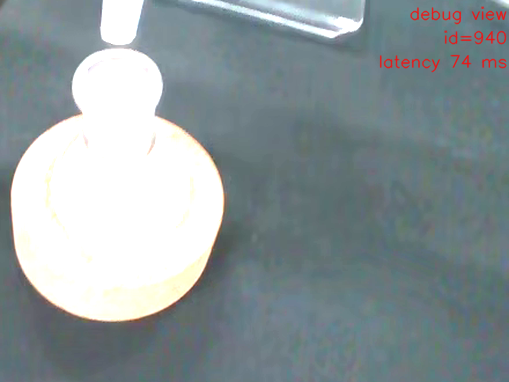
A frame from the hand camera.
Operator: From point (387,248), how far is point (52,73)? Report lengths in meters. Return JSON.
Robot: {"estimate_m": 0.172}
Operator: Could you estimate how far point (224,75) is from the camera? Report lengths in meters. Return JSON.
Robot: {"estimate_m": 0.347}
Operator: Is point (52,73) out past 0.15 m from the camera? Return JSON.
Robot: {"estimate": true}
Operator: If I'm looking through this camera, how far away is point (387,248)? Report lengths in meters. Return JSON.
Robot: {"estimate_m": 0.314}
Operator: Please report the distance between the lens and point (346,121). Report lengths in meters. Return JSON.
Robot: {"estimate_m": 0.349}
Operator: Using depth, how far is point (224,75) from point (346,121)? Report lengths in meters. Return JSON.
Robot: {"estimate_m": 0.065}
